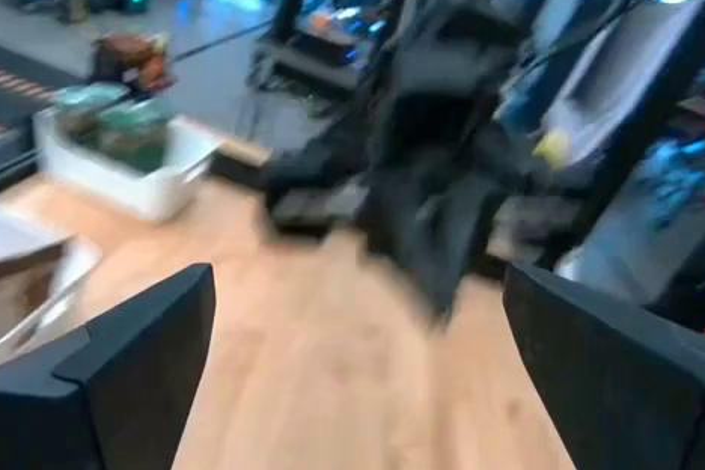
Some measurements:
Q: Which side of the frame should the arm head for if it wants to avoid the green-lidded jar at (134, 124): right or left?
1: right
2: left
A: 1: right
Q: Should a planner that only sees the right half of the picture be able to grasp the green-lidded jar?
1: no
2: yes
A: 1: no
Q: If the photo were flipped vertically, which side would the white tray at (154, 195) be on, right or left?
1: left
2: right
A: 1: left
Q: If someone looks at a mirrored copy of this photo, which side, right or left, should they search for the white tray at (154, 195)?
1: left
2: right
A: 2: right
